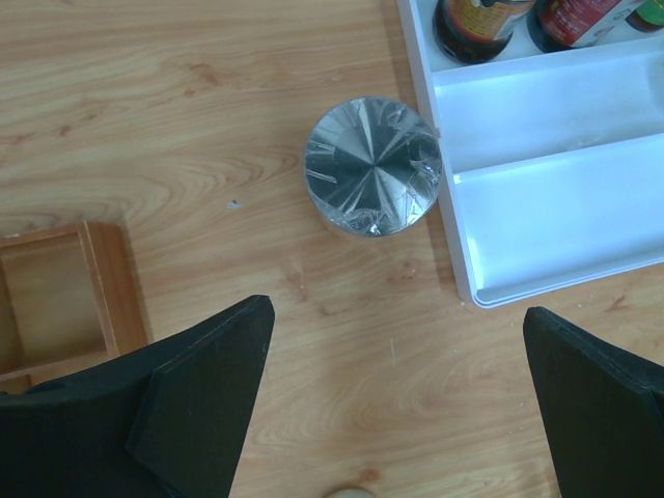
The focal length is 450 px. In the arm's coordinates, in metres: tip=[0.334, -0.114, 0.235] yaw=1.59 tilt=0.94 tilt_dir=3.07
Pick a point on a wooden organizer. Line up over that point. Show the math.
Wooden organizer: at (46, 319)
Where the gripper would land: (362, 291)
Error right in the picture ≈ -0.239 m
Error up in the picture ≈ -0.025 m
Picture right, in the arm's axes = (cos(yaw), sin(yaw)) = (cos(1.59), sin(1.59)) = (-0.019, 1.000)
Picture up, in the arm's axes = (-sin(yaw), cos(yaw)) = (-1.000, -0.019)
Move = error right × picture right + error up × picture up = -0.239 × (-0.019, 1.000) + (-0.025) × (-1.000, -0.019) = (0.030, -0.239) m
Goal = tip + move = (0.334, -0.114) + (0.030, -0.239) = (0.364, -0.353) m
Length of the move = √(0.030² + (-0.239)²) = 0.241 m
Already lined up (within 0.02 m)? 0.241 ≥ 0.02, so no
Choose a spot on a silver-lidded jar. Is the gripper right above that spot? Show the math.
Silver-lidded jar: at (372, 161)
Where the gripper would land: (362, 291)
Error right in the picture ≈ -0.005 m (measured in the arm's xy plane; from this camera angle, the point appears right of the landing spot)
Error up in the picture ≈ 0.067 m
Picture right, in the arm's axes = (cos(yaw), sin(yaw)) = (cos(1.59), sin(1.59)) = (-0.019, 1.000)
Picture up, in the arm's axes = (-sin(yaw), cos(yaw)) = (-1.000, -0.019)
Move = error right × picture right + error up × picture up = -0.005 × (-0.019, 1.000) + 0.067 × (-1.000, -0.019) = (-0.067, -0.006) m
Goal = tip + move = (0.334, -0.114) + (-0.067, -0.006) = (0.267, -0.120) m
Length of the move = √((-0.067)² + (-0.006)²) = 0.067 m
Lined up (within 0.02 m)? 0.067 ≥ 0.02, so no
